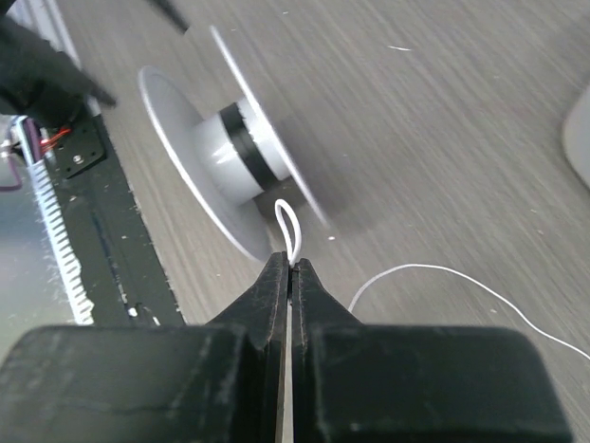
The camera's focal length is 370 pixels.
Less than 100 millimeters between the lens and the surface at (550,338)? nope
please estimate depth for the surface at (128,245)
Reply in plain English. 457 millimeters.
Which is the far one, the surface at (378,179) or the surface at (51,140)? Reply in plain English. The surface at (51,140) is further.
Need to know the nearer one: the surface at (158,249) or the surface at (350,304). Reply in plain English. The surface at (350,304) is nearer.
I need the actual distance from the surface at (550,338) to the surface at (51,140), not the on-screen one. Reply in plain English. Close to 633 millimeters.
